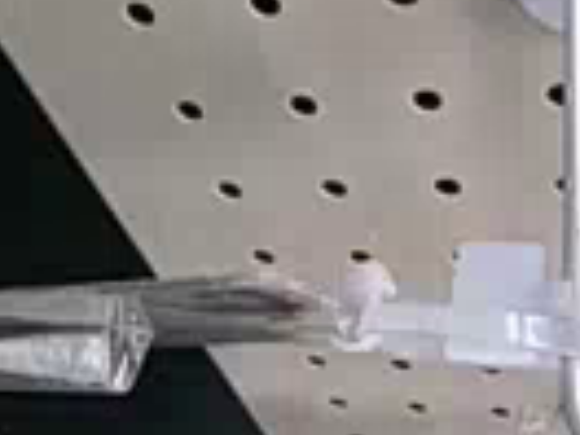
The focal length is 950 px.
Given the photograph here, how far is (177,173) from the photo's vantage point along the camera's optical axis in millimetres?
253

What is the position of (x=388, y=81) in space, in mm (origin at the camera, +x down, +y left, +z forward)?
(-29, -22, 211)

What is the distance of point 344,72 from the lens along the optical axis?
21.2 cm

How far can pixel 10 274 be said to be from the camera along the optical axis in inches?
16.73

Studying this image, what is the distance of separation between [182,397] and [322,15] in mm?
311

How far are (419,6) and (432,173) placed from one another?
5.0cm

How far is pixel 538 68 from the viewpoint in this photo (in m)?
0.20

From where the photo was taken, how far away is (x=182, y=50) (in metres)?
0.22

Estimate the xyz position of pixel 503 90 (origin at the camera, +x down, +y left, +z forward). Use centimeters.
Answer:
(-2.7, -4.6, 20.5)

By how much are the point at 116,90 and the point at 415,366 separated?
13.6 centimetres

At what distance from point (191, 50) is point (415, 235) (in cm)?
7.7

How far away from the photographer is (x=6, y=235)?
39.8cm

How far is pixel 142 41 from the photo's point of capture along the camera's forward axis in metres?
0.22

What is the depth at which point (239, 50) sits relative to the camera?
8.42 inches

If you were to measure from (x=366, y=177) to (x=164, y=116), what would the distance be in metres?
0.05

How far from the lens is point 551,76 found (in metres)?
0.20

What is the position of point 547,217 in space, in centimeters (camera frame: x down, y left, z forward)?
(0.0, -6.4, 23.4)
